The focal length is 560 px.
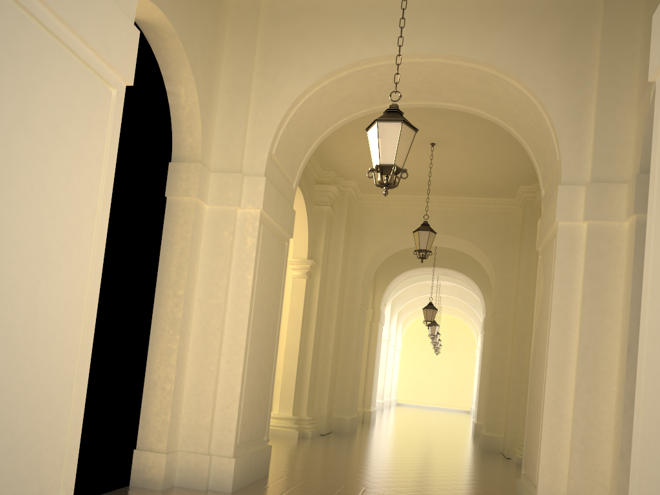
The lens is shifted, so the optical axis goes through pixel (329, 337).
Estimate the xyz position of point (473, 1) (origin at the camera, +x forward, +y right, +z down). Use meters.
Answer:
(6.89, 1.75, -4.10)

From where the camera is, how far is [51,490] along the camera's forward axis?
12.4ft

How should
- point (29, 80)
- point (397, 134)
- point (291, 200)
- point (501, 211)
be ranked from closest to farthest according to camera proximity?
point (29, 80) < point (397, 134) < point (291, 200) < point (501, 211)

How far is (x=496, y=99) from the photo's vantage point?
24.5ft

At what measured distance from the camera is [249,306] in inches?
281

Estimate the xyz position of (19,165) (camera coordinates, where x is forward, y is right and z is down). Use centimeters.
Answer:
(326, -179, -99)

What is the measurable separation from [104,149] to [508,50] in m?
5.08

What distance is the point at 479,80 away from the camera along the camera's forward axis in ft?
23.8

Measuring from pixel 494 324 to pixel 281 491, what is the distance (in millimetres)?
9216

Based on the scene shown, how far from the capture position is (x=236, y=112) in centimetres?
729

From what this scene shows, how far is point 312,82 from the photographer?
7.23 metres

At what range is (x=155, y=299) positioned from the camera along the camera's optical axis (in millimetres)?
6977

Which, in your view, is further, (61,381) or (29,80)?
(61,381)

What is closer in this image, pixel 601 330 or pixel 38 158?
pixel 38 158

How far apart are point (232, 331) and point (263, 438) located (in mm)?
1914

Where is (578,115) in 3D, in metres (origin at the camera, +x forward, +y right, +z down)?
(6.53, 2.87, -2.57)

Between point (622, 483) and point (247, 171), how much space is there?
567 centimetres

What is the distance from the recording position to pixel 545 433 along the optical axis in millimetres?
6311

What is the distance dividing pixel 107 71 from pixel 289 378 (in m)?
10.0

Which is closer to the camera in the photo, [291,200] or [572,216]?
[572,216]

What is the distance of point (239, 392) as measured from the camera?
7075mm

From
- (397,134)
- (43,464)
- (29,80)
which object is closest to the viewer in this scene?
(29,80)

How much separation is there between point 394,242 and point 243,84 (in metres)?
8.93
